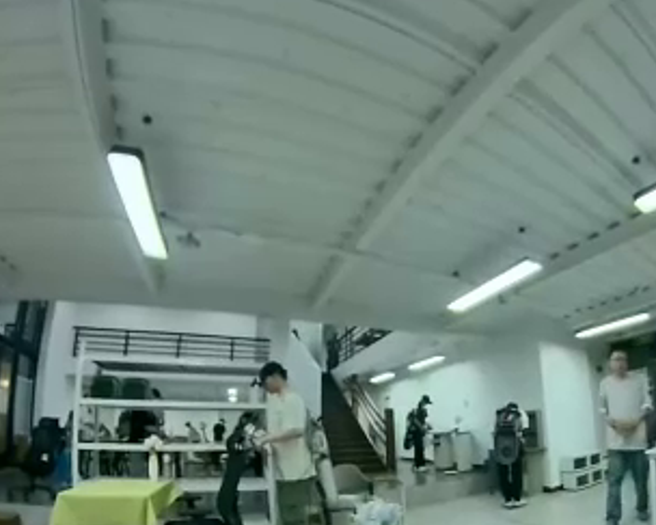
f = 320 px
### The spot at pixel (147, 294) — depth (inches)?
160.5 in

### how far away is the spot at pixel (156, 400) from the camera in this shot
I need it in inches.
120.9 in

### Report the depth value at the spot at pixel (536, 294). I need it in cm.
388.1 cm

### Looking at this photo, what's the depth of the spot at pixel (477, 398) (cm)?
481.1 cm

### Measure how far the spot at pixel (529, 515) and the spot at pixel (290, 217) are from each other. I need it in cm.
401.6 cm

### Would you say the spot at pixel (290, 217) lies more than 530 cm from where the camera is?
no

